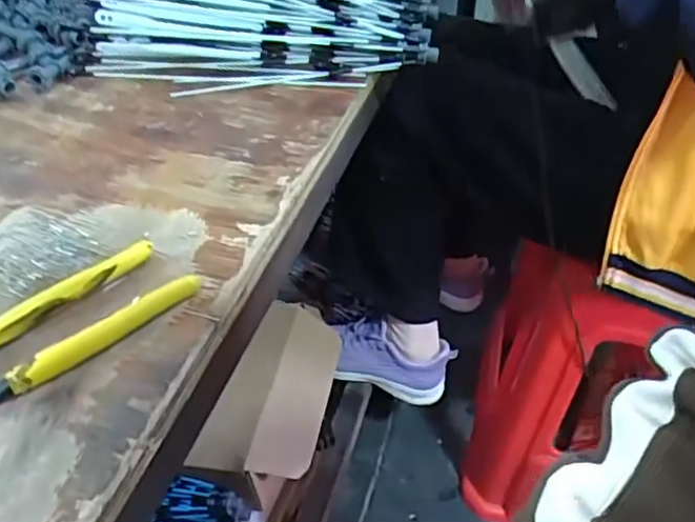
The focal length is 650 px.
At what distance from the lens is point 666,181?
68.2 cm

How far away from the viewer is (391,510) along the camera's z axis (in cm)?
115.5

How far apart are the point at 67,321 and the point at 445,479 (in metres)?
0.98

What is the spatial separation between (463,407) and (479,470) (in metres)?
0.14

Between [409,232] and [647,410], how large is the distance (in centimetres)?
81.7

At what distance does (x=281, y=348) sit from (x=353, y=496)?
376 millimetres

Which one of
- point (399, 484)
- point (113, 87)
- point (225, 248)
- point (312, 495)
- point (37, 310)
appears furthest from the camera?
point (399, 484)

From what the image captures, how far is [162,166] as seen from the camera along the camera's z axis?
1.566ft

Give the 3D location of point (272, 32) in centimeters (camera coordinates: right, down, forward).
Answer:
(-6.8, -20.9, 58.6)

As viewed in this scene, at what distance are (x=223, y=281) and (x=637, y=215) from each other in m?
0.51

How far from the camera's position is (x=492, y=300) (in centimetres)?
131.0

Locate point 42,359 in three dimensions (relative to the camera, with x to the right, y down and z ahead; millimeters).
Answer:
(-149, 48, 314)

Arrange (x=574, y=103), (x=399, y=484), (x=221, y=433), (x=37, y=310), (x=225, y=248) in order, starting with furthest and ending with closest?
1. (x=399, y=484)
2. (x=221, y=433)
3. (x=574, y=103)
4. (x=225, y=248)
5. (x=37, y=310)

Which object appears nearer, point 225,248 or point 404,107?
point 225,248

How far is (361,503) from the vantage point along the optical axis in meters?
1.16

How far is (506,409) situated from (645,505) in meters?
0.84

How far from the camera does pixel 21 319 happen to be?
33.6 cm

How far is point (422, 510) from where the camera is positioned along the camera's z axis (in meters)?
1.16

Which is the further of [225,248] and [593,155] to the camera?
[593,155]

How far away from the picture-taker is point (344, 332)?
114.4cm

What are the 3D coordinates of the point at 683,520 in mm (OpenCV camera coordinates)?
(127, 98, 260)

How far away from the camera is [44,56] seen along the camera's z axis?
601 mm

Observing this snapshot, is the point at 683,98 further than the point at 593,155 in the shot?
No
